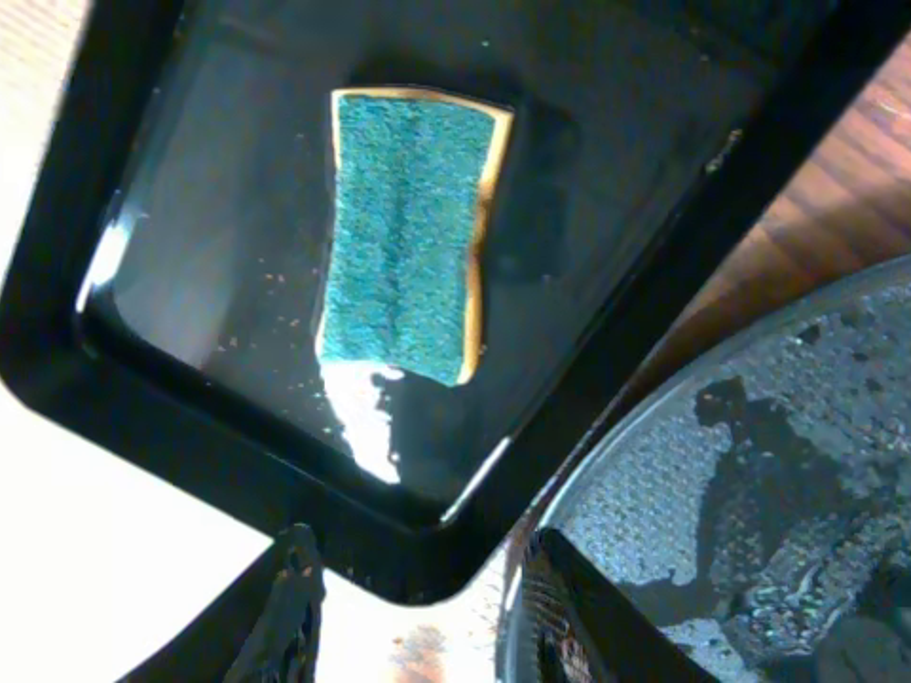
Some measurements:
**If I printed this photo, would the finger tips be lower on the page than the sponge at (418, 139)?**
Yes

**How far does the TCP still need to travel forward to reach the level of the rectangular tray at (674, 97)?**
13.7 cm

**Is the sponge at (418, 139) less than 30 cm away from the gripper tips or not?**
Yes

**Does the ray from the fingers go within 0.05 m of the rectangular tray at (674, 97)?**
No

